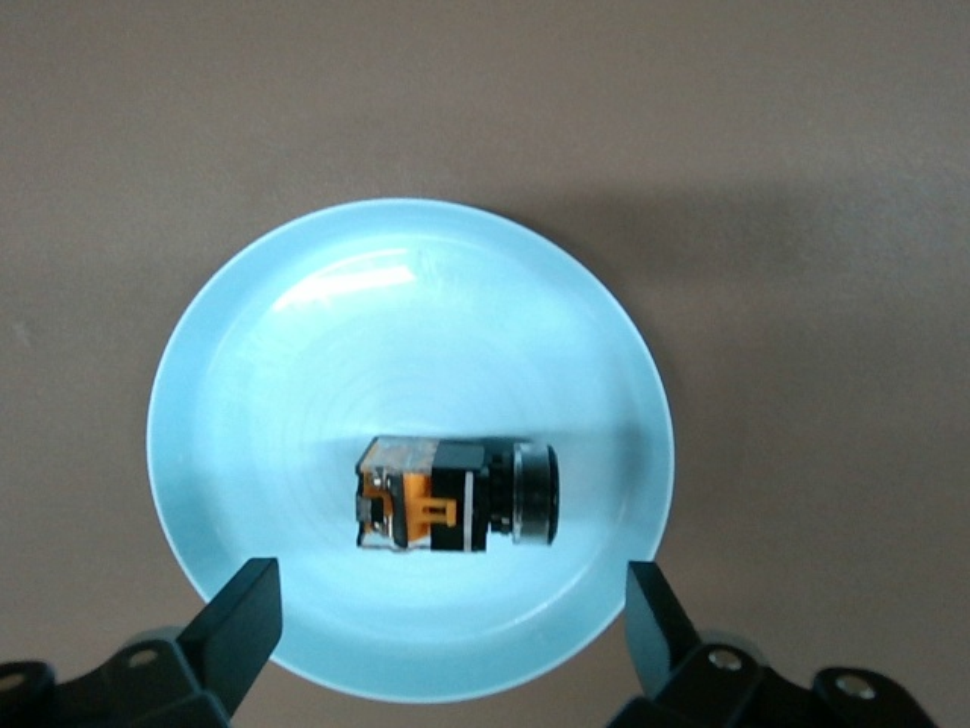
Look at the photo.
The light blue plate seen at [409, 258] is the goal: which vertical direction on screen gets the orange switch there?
up
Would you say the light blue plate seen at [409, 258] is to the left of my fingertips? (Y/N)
Y
